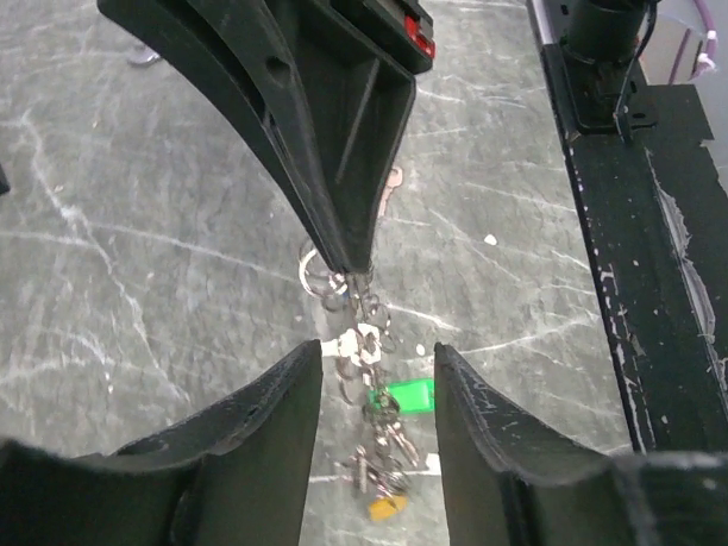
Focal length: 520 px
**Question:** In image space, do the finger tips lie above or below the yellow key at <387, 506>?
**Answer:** above

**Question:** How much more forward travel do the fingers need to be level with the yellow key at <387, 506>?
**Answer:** 17 millimeters

